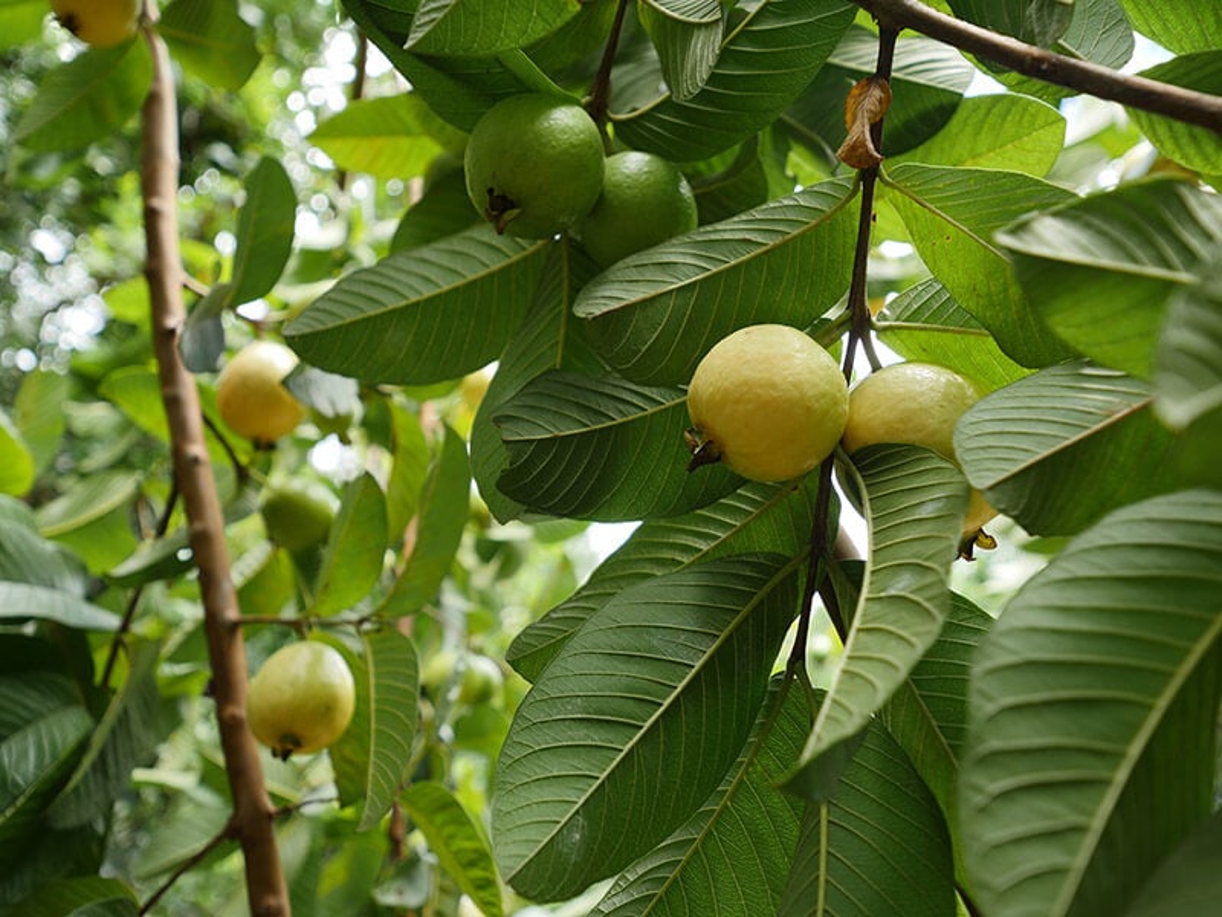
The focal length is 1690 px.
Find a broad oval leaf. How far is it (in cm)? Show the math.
Pixel: (636, 723)
Edge pixels: (507, 879), (770, 558)
Size in pixels = sqrt((770 - 507)^2 + (879 - 558)^2) = 415 px
True size: about 14.1 cm
Distance = focal length * true size / size in pixels = 1690 * 14.1 / 415 = 57.4 cm
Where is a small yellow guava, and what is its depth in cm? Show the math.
Pixel: (915, 417)
Edge pixels: (871, 373), (996, 514)
Size in pixels = sqrt((996 - 871)^2 + (514 - 373)^2) = 188 px
True size: about 6.6 cm
Distance = focal length * true size / size in pixels = 1690 * 6.6 / 188 = 59.3 cm
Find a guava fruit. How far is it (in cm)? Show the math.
Pixel: (766, 404)
Edge pixels: (689, 431), (843, 379)
Size in pixels = sqrt((843 - 689)^2 + (431 - 379)^2) = 163 px
True size: about 5.5 cm
Distance = focal length * true size / size in pixels = 1690 * 5.5 / 163 = 57.0 cm
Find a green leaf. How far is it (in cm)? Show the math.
Pixel: (889, 598)
Edge pixels: (825, 800), (935, 454)
Size in pixels = sqrt((935 - 825)^2 + (800 - 454)^2) = 363 px
True size: about 10.9 cm
Distance = focal length * true size / size in pixels = 1690 * 10.9 / 363 = 50.7 cm
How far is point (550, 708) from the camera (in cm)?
57.3
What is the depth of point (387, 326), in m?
0.759
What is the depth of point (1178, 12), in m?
0.656
